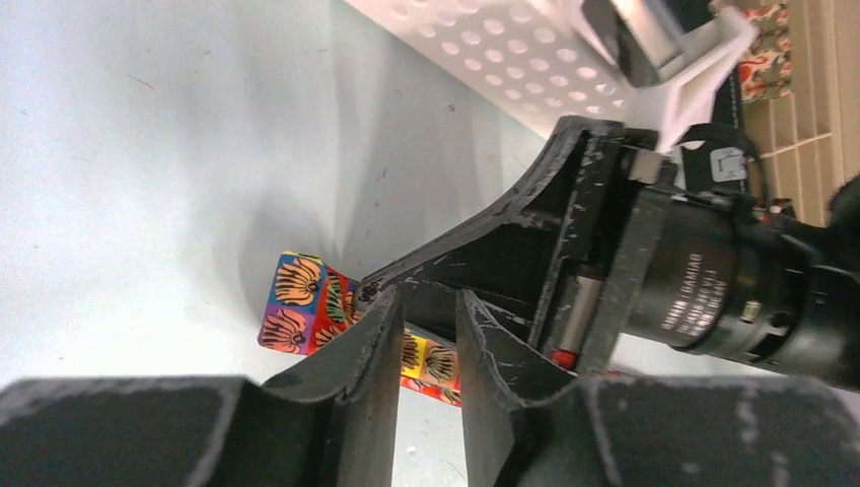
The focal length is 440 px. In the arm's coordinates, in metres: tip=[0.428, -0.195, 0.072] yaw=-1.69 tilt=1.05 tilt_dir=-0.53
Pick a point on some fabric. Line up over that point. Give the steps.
Fabric: at (311, 311)
Going straight down, the gripper lands at: (345, 286)
Offset right in the picture ~ -0.026 m
Offset up in the picture ~ -0.007 m
Picture right, in the arm's axes = (cos(yaw), sin(yaw)) = (cos(-1.69), sin(-1.69)) = (-0.119, -0.993)
Picture up, in the arm's axes = (-sin(yaw), cos(yaw)) = (0.993, -0.119)
Move = offset right * picture right + offset up * picture up = -0.026 * (-0.119, -0.993) + (-0.007) * (0.993, -0.119) = (-0.004, 0.027) m
Target = tip + move = (0.428, -0.195) + (-0.004, 0.027) = (0.424, -0.168) m
Distance to move = sqrt((-0.004)**2 + 0.027**2) = 0.027 m
Lined up before moving (within 0.02 m)? 0.027 >= 0.02, so no
